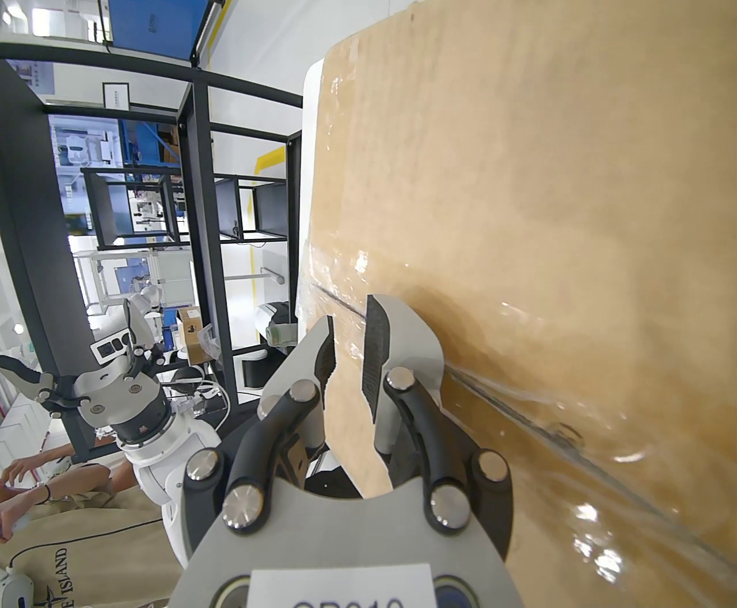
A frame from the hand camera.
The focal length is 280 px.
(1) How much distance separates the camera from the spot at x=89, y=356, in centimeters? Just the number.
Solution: 66.2
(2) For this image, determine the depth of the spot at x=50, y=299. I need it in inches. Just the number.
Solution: 20.2
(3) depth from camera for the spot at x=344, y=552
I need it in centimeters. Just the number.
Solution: 5.4
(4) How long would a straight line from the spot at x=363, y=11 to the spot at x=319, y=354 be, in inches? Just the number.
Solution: 63.2
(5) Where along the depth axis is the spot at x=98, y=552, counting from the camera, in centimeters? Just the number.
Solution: 61.9
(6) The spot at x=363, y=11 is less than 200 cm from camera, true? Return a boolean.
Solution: True
